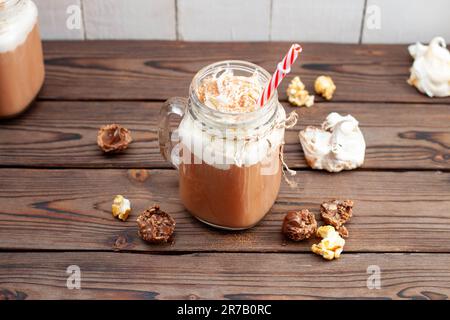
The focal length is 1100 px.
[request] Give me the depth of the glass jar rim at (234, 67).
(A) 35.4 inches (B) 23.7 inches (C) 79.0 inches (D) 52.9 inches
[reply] (A) 35.4 inches
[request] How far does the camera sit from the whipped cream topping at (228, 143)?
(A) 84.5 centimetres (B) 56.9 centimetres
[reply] (A) 84.5 centimetres
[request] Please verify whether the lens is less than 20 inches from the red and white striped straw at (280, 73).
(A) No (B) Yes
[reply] (A) No
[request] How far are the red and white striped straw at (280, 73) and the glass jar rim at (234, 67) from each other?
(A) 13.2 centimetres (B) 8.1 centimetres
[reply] (B) 8.1 centimetres
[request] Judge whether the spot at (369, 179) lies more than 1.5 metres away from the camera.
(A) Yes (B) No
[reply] (B) No
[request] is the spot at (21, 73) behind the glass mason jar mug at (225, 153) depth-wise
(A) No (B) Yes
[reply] (B) Yes
